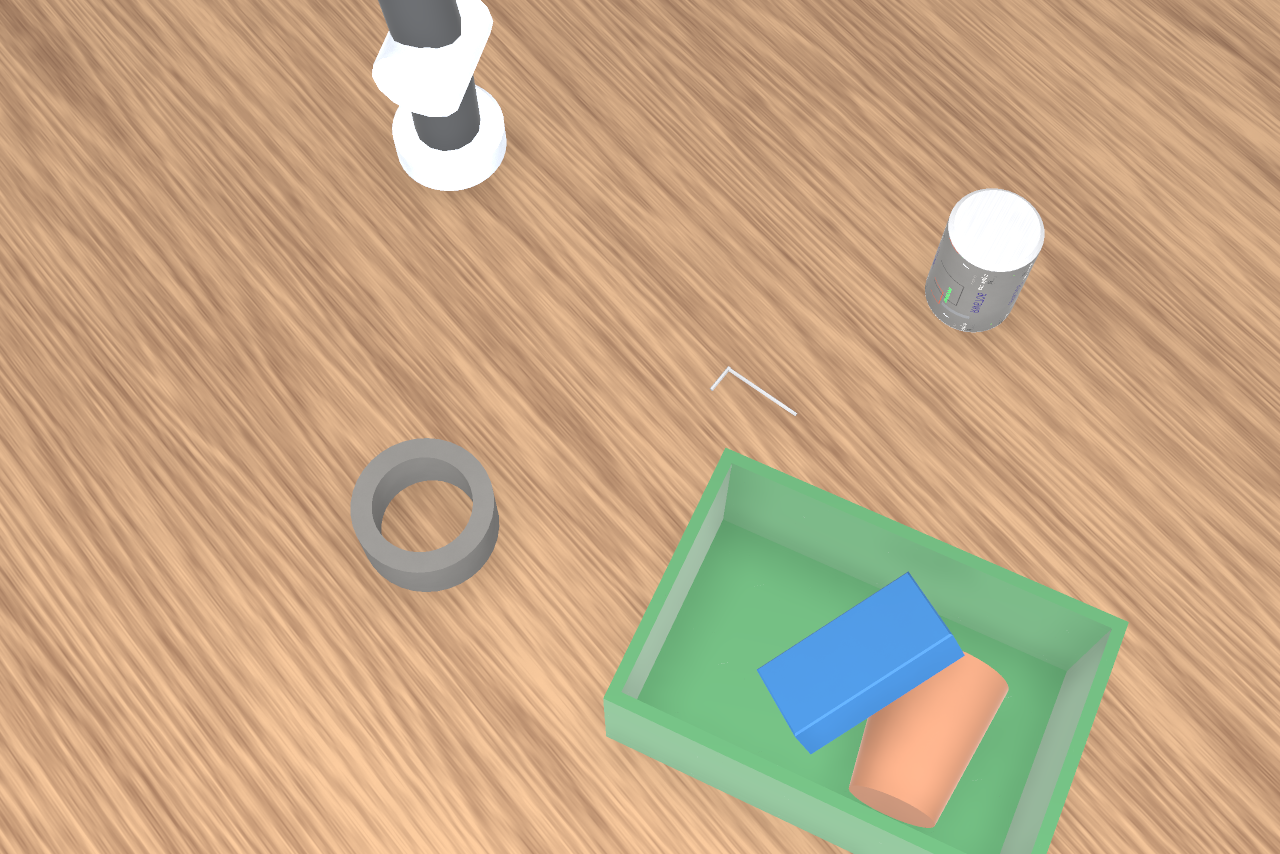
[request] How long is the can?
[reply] Around 4.9in.
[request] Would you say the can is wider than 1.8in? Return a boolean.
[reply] True
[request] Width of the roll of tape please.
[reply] Around 4.2in.
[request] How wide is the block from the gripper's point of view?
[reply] Around 2.6in.
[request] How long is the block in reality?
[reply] Around 4.9in.
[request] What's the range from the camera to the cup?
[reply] Around 40.7in.
